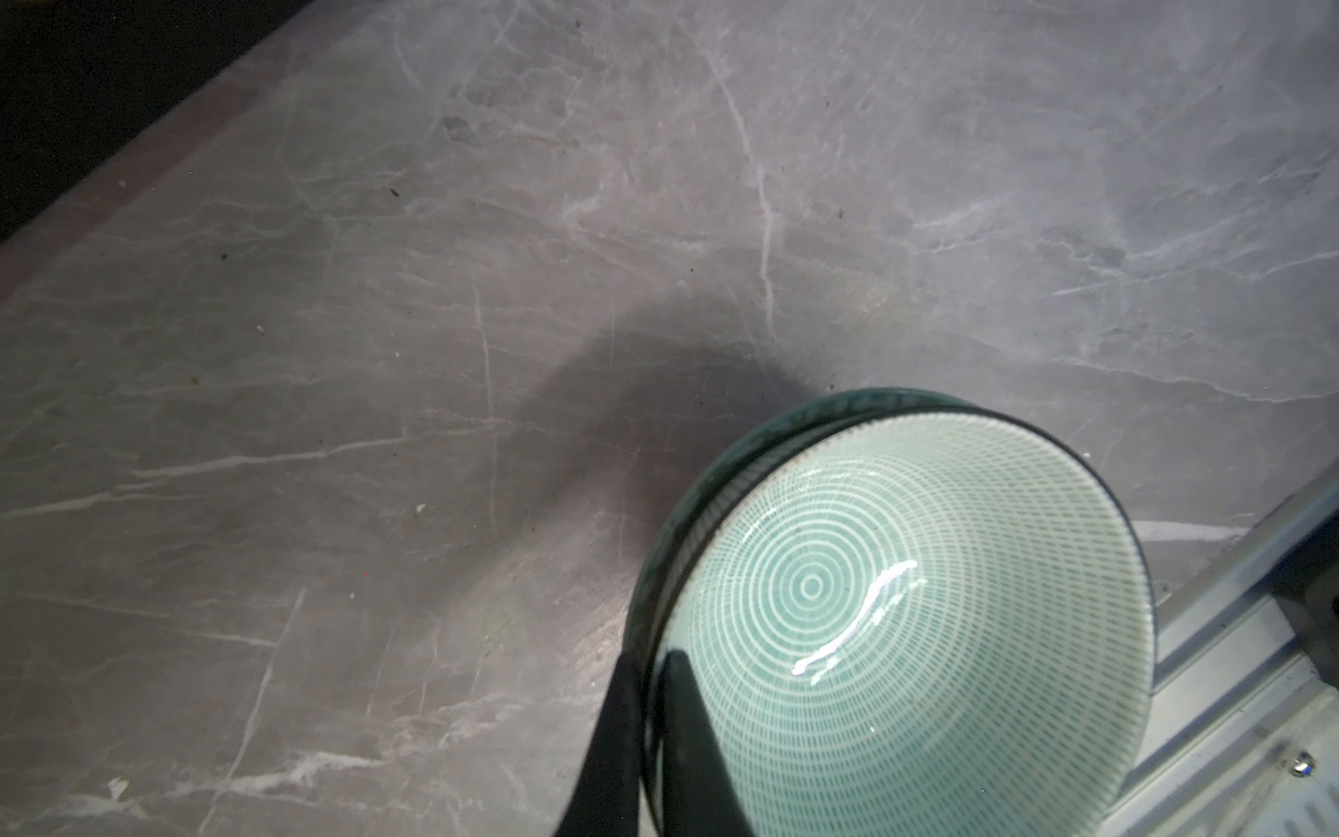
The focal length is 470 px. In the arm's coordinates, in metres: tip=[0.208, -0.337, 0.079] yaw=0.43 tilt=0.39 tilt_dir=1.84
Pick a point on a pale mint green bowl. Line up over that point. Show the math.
Pale mint green bowl: pixel (904, 615)
Spot straight below the gripper: (635, 550)
Gap right in the picture ≈ 0.073 m
Gap up in the picture ≈ -0.006 m
Picture right, in the arm's axes = (cos(yaw), sin(yaw)) = (cos(0.43), sin(0.43)) = (0.909, 0.417)
Picture up, in the arm's axes = (-sin(yaw), cos(yaw)) = (-0.417, 0.909)
Move = gap right × picture right + gap up × picture up = 0.073 × (0.909, 0.417) + (-0.006) × (-0.417, 0.909) = (0.069, 0.025) m
New position = tip + move = (0.208, -0.337) + (0.069, 0.025) = (0.277, -0.312) m
Distance to move = √(0.069² + 0.025²) = 0.073 m
Lined up before moving (within 0.02 m)? 0.073 ≥ 0.02, so no
